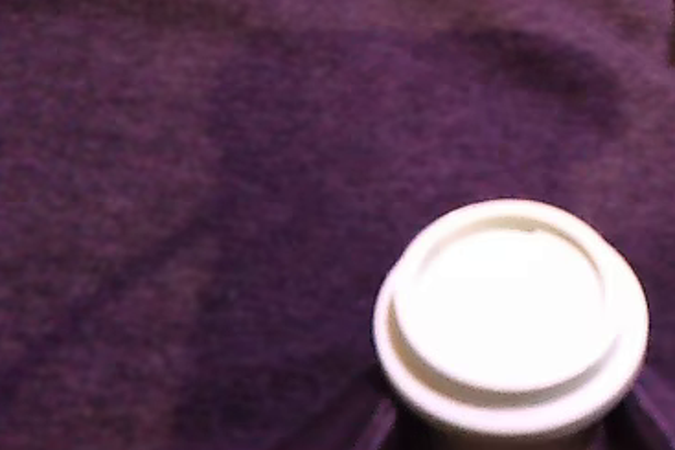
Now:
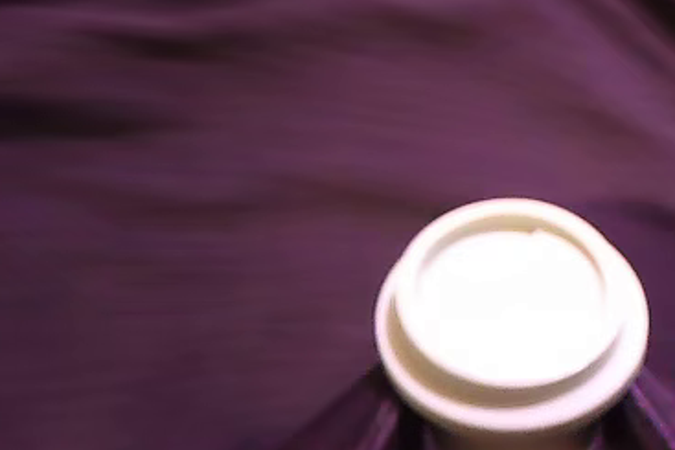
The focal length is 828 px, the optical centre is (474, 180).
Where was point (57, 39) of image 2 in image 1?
out of view
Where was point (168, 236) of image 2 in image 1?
out of view
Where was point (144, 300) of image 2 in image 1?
out of view
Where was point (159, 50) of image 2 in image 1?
out of view
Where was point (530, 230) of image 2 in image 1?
moved
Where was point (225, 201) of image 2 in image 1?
out of view
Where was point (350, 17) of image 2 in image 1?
out of view
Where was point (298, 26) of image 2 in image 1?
out of view
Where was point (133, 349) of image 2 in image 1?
out of view
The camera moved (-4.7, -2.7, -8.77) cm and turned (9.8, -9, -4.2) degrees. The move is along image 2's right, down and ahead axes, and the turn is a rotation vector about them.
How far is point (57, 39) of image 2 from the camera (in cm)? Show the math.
Match in image 1: out of view, so can't triangulate
Depth by eye ≈ 28.4 cm
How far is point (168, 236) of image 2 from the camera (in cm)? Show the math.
Match in image 1: out of view, so can't triangulate
Depth by eye ≈ 26.6 cm
